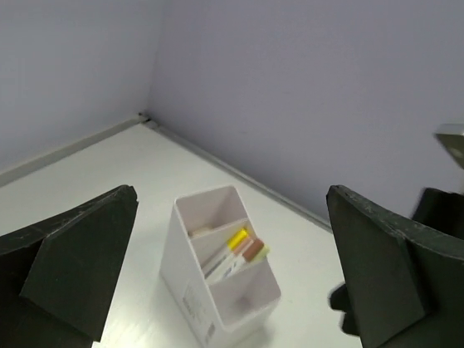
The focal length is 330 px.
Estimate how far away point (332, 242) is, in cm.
61.6
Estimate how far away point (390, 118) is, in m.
0.57
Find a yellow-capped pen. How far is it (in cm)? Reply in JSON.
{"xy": [239, 239], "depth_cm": 42.4}
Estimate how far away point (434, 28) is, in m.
0.49
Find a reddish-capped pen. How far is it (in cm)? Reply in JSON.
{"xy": [255, 249], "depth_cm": 40.5}
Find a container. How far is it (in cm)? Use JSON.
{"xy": [192, 285], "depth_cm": 37.5}
